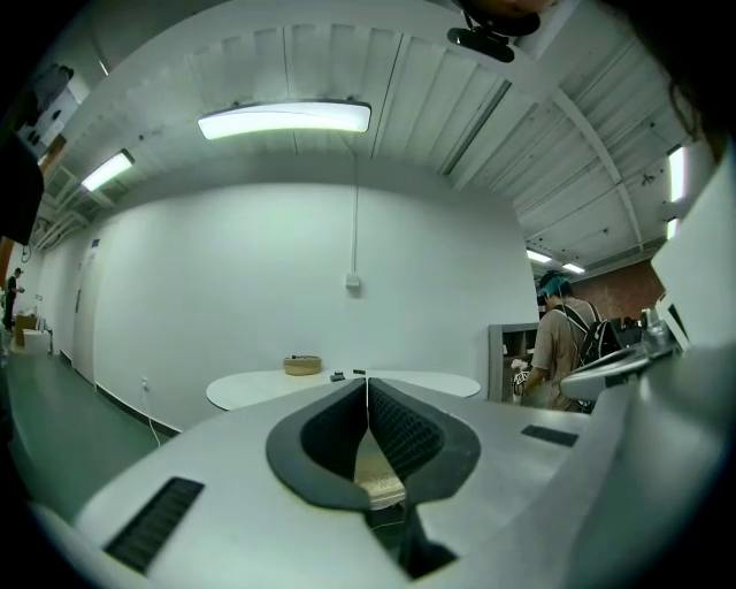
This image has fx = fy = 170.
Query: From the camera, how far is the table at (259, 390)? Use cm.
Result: ~58.9cm.
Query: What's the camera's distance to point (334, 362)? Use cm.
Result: ~106.8cm.
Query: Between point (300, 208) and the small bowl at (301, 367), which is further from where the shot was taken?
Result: Point (300, 208).
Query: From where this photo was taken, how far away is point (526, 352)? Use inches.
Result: ~45.5in.
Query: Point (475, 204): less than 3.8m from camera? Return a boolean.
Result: True
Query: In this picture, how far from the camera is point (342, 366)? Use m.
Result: ~1.072m.
